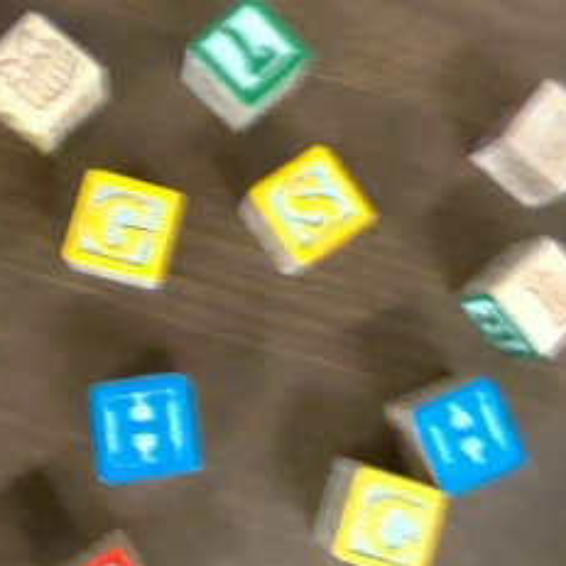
Is it false or true that the blue cube at 143,407 lies on the side of the yellow-faced wooden cube at 381,510 opposite the left?
Answer:
False
Which direction, left or right as seen in the image, should the yellow-faced wooden cube at 381,510 be nudged to get it closer to the blue cube at 143,407?
Answer:
Left
Sweeping a ruler's edge bottom-to-top across the picture, which object does it meet first, the yellow cube at 121,241 or the yellow-faced wooden cube at 381,510?
Answer:
The yellow-faced wooden cube
Discarding the one that sits higher in the picture, which of the blue cube at 143,407 or the yellow-faced wooden cube at 381,510 is kept?
Answer:
The yellow-faced wooden cube
Suppose a robot must pull the yellow cube at 121,241, not push it, so it lines up with the image centre. Which side of the yellow cube at 121,241 should the gripper hold, right or left?
Answer:
Right
